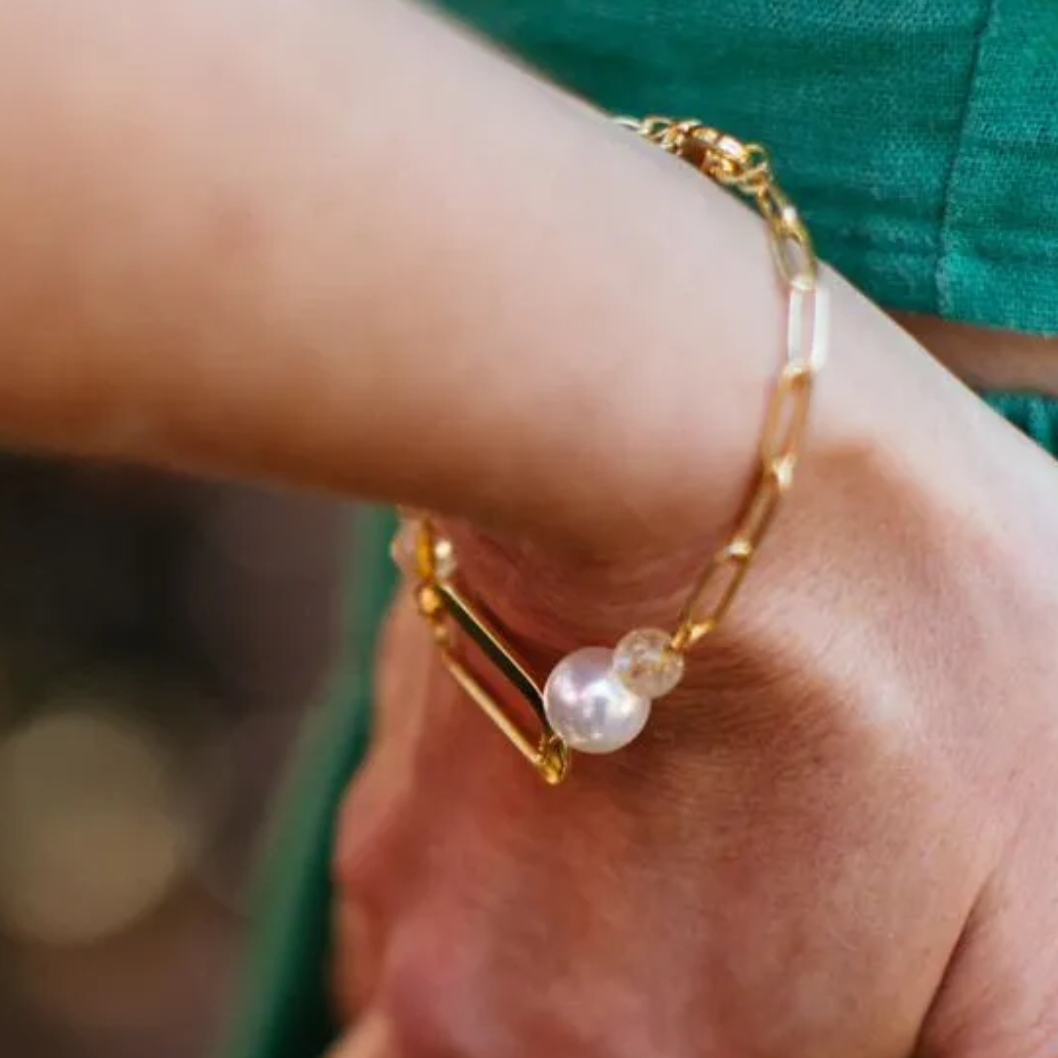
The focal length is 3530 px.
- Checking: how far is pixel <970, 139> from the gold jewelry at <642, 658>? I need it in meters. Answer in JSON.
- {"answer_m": 0.059}
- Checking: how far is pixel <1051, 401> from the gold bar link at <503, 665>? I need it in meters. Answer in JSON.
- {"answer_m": 0.059}
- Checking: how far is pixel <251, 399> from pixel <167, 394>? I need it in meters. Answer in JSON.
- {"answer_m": 0.008}
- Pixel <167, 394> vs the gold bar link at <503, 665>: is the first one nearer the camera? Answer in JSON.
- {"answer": true}
